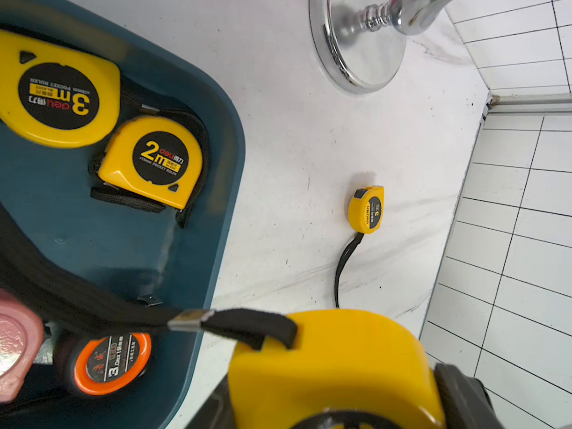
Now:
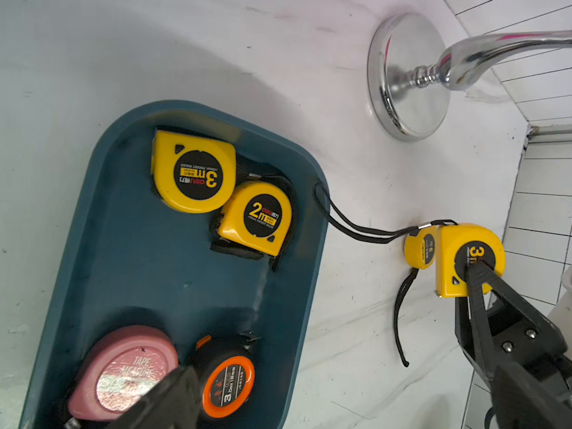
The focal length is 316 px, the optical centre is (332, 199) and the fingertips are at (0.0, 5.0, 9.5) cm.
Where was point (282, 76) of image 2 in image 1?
out of view
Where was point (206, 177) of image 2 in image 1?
[72, 101]
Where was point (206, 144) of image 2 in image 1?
[70, 57]
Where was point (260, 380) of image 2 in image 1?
[159, 351]
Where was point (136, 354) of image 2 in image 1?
out of view
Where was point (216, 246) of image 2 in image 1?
[98, 192]
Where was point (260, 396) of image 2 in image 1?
[158, 369]
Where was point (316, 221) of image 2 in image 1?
[230, 171]
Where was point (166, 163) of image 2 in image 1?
[6, 75]
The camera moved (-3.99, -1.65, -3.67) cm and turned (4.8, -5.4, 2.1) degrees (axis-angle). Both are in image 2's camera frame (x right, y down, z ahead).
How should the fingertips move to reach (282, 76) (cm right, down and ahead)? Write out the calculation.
Same point in image 1: out of view, so can't triangulate
Depth ≈ 30.2 cm
Right of the camera ≈ -4.9 cm
Down from the camera ≈ -11.1 cm
Offset = (right, down, depth) - fingertips = (-4.9, -11.1, 30.2) - (0.0, 5.0, 9.5) = (-4.9, -16.1, 20.7) cm
Between the fingers? no
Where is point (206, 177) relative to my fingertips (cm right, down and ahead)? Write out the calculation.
Same point in image 1: (72, 101)
Lens distortion: small
With the camera's turn undone = (72, 101) rotated by (-4.8, 5.4, -2.1) degrees = (120, 143)
Parallax in x = 120 - 206 = -86 px
Pixels from centre = 120 - 332 = -212 px
Depth = (focal length * move right - pixels from centre * move ahead) / parallax = (316 * (-3.99) - (-212) * (-3.67)) / (-86) = (-1260.84 - 778.04) / (-86) = -2038.88 / (-86) = 23.7 cm
Right of the camera ≈ -9.6 cm
Down from the camera ≈ -1.6 cm
Offset = (right, down, depth) - fingertips = (-9.6, -1.6, 23.7) - (0.0, 5.0, 9.5) = (-9.6, -6.6, 14.2) cm
Between the fingers? no
